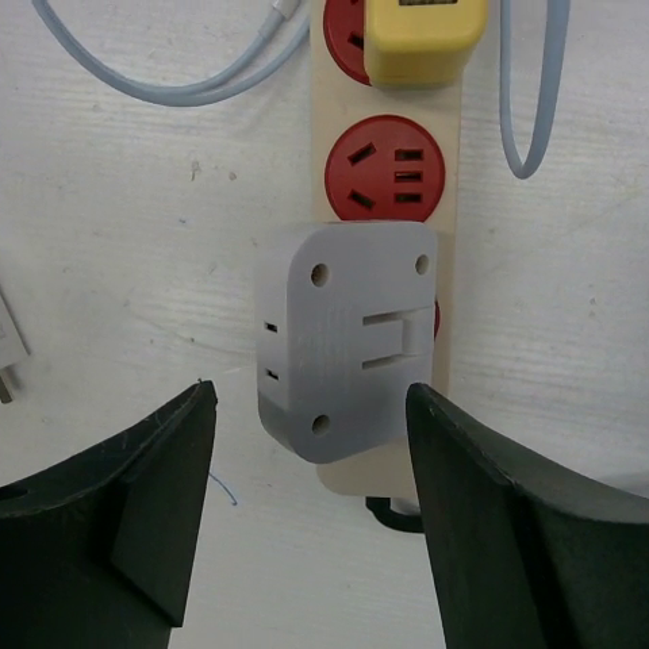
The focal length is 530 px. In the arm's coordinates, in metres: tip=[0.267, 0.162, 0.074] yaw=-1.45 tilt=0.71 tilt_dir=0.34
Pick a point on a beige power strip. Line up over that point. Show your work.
Beige power strip: at (386, 473)
Spot straight below the gripper: (310, 396)
Error right in the image: about 0.020 m
Error up in the image: about -0.038 m
Image right, in the arm's axes = (cos(yaw), sin(yaw)) = (cos(-1.45), sin(-1.45)) = (0.121, -0.993)
Image up, in the arm's axes = (-sin(yaw), cos(yaw)) = (0.993, 0.121)
Move = error right * image right + error up * image up = 0.020 * (0.121, -0.993) + (-0.038) * (0.993, 0.121) = (-0.035, -0.024) m
Goal = tip + move = (0.267, 0.162) + (-0.035, -0.024) = (0.232, 0.138) m
Length of the move = sqrt((-0.035)^2 + (-0.024)^2) = 0.042 m
Lined up before the move (within 0.02 m)? 0.042 >= 0.02, so no
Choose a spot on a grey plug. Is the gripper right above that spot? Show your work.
Grey plug: at (348, 338)
Spot straight below the gripper: (310, 396)
Error right in the image: about 0.011 m
Error up in the image: about 0.018 m
Image right, in the arm's axes = (cos(yaw), sin(yaw)) = (cos(-1.45), sin(-1.45)) = (0.121, -0.993)
Image up, in the arm's axes = (-sin(yaw), cos(yaw)) = (0.993, 0.121)
Move = error right * image right + error up * image up = 0.011 * (0.121, -0.993) + 0.018 * (0.993, 0.121) = (0.019, -0.009) m
Goal = tip + move = (0.267, 0.162) + (0.019, -0.009) = (0.286, 0.153) m
Length of the move = sqrt(0.019^2 + (-0.009)^2) = 0.021 m
Lined up (within 0.02 m)? 0.021 >= 0.02, so no
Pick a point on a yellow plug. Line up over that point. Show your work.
Yellow plug: at (419, 30)
Spot straight below the gripper: (310, 396)
Error right in the image: about 0.027 m
Error up in the image: about 0.088 m
Image right, in the arm's axes = (cos(yaw), sin(yaw)) = (cos(-1.45), sin(-1.45)) = (0.121, -0.993)
Image up, in the arm's axes = (-sin(yaw), cos(yaw)) = (0.993, 0.121)
Move = error right * image right + error up * image up = 0.027 * (0.121, -0.993) + 0.088 * (0.993, 0.121) = (0.091, -0.016) m
Goal = tip + move = (0.267, 0.162) + (0.091, -0.016) = (0.358, 0.146) m
Length of the move = sqrt(0.091^2 + (-0.016)^2) = 0.092 m
Lined up before the move (within 0.02 m)? 0.092 >= 0.02, so no
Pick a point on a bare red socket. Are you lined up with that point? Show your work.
Bare red socket: at (396, 168)
Spot straight below the gripper: (310, 396)
Error right in the image: about 0.021 m
Error up in the image: about 0.064 m
Image right, in the arm's axes = (cos(yaw), sin(yaw)) = (cos(-1.45), sin(-1.45)) = (0.121, -0.993)
Image up, in the arm's axes = (-sin(yaw), cos(yaw)) = (0.993, 0.121)
Move = error right * image right + error up * image up = 0.021 * (0.121, -0.993) + 0.064 * (0.993, 0.121) = (0.066, -0.013) m
Goal = tip + move = (0.267, 0.162) + (0.066, -0.013) = (0.333, 0.149) m
Length of the move = sqrt(0.066^2 + (-0.013)^2) = 0.067 m
Lined up (within 0.02 m)? 0.067 >= 0.02, so no
